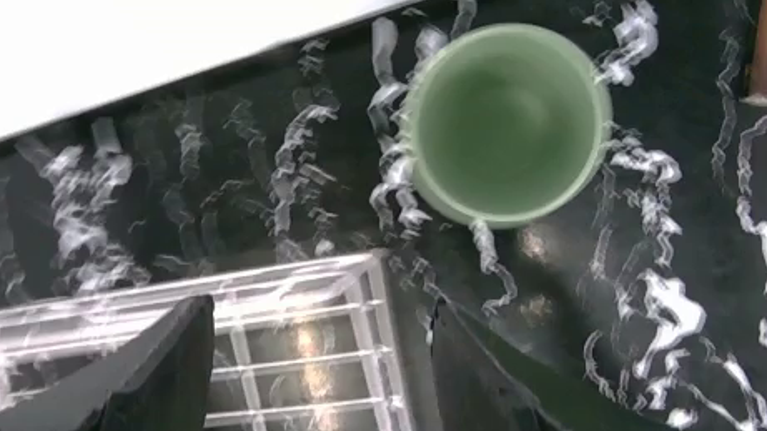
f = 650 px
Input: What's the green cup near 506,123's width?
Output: Maybe 8.0 cm.
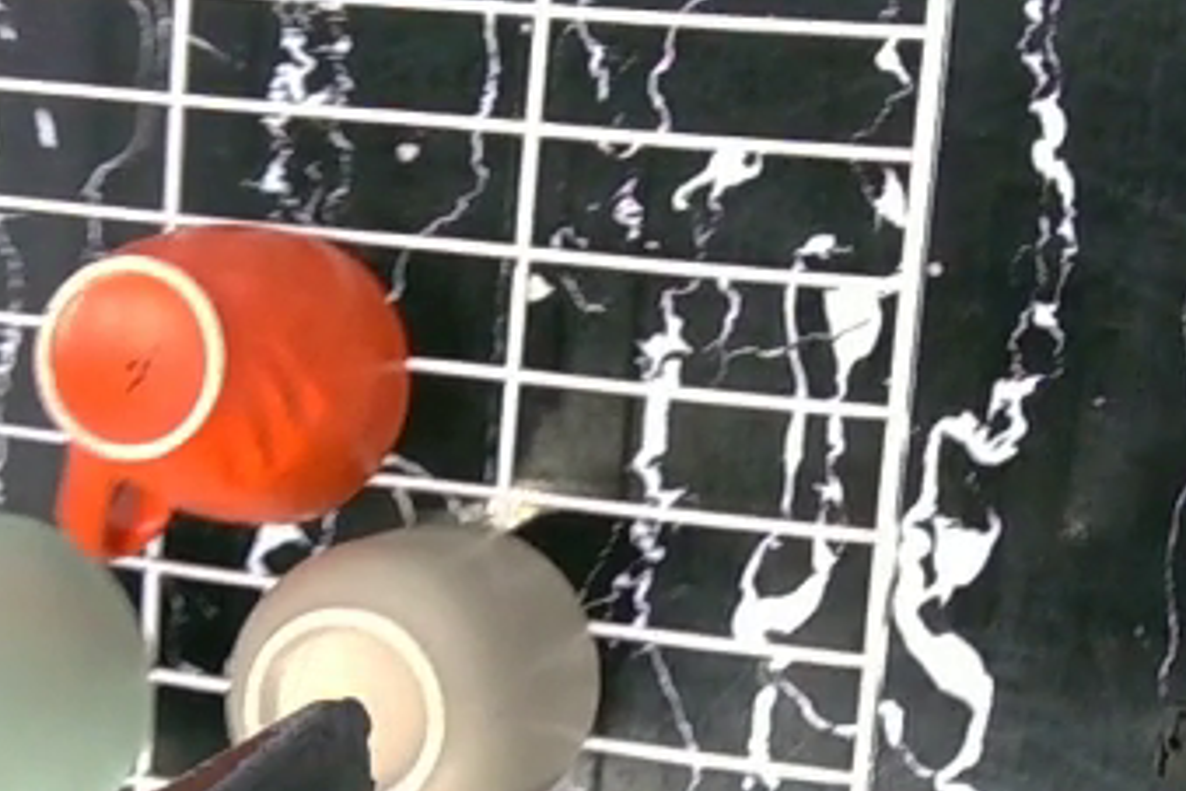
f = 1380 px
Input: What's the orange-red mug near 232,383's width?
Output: Maybe 7.1 cm.
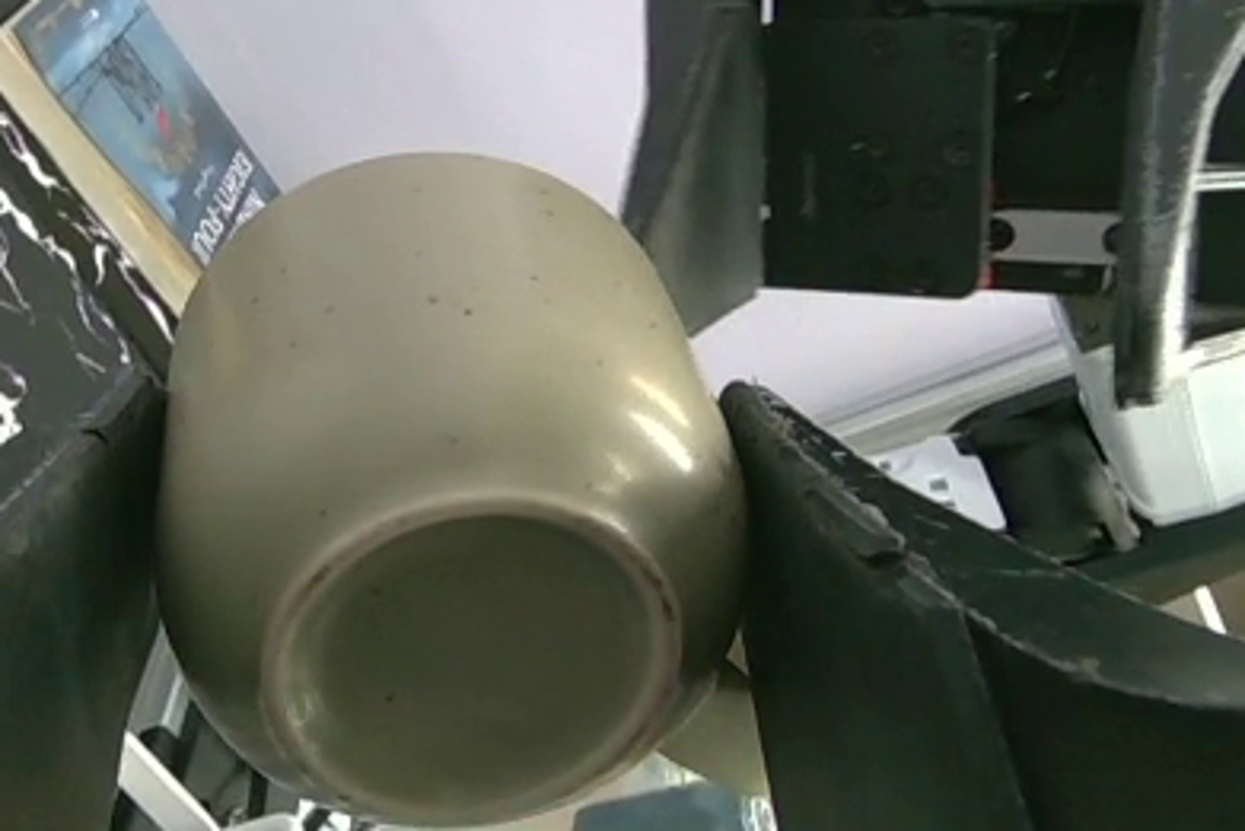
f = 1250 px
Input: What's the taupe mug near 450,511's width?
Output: Maybe 5.4 cm.
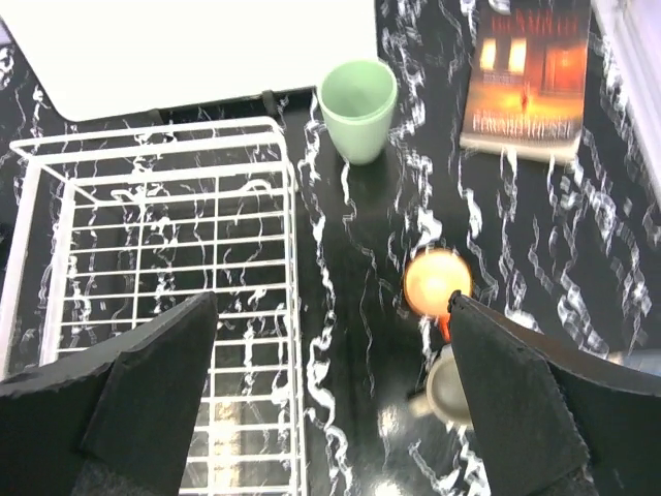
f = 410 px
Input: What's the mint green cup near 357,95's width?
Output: Maybe 7.2 cm.
